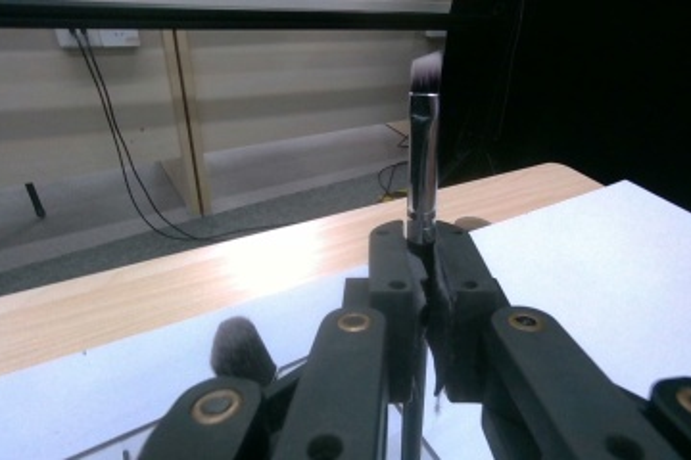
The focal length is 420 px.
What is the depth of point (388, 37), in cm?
151.2
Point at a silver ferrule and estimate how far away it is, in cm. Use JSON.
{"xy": [423, 169], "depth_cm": 9.1}
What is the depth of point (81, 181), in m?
1.579
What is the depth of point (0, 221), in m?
1.349
